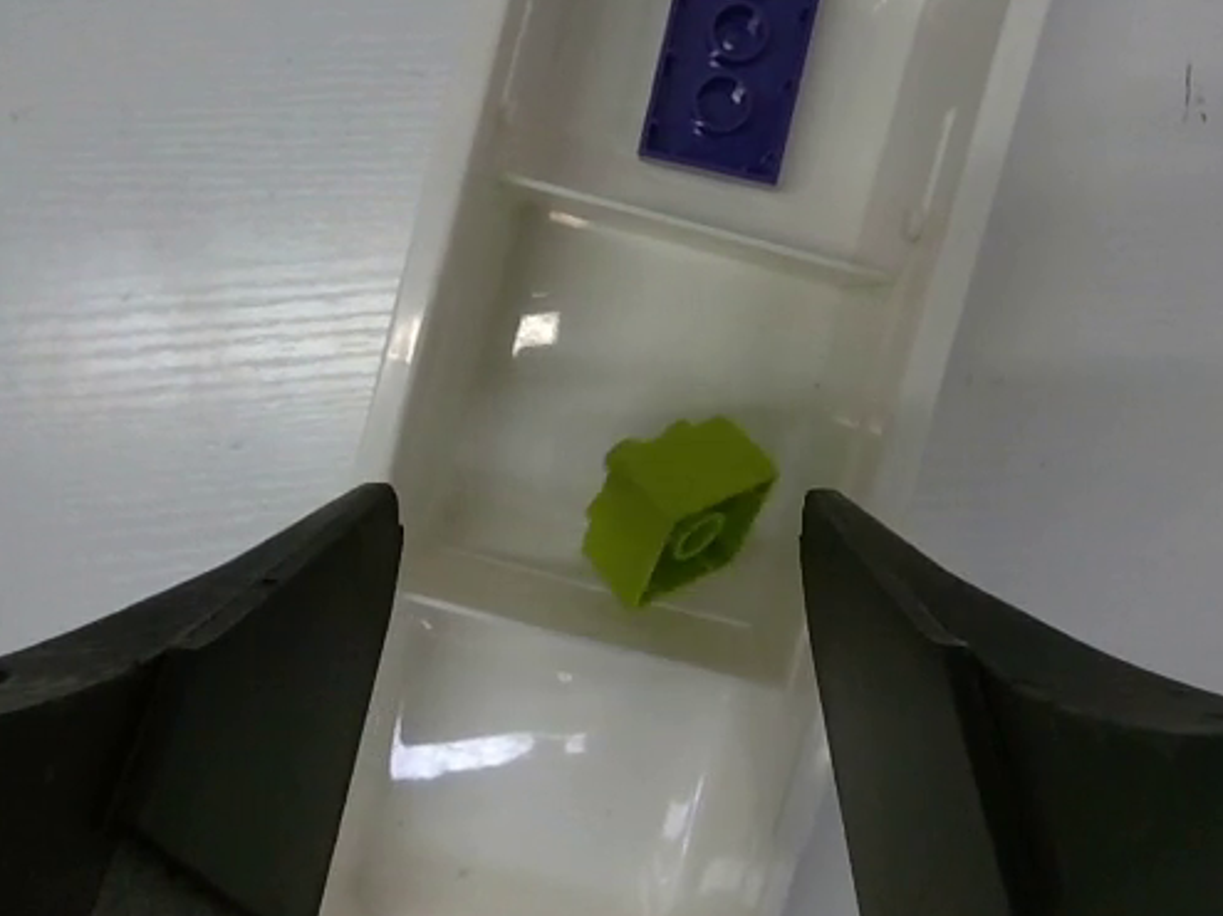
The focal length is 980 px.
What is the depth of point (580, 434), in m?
0.232
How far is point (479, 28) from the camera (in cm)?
17.0
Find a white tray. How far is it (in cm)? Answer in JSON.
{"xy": [459, 271], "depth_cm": 18.6}
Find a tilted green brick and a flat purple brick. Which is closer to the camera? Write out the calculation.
Tilted green brick: at (682, 511), depth ≈ 18.3 cm
Flat purple brick: at (738, 23), depth ≈ 21.6 cm
Comparison: 18.3 < 21.6
Answer: tilted green brick
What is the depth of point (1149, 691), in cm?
7.3
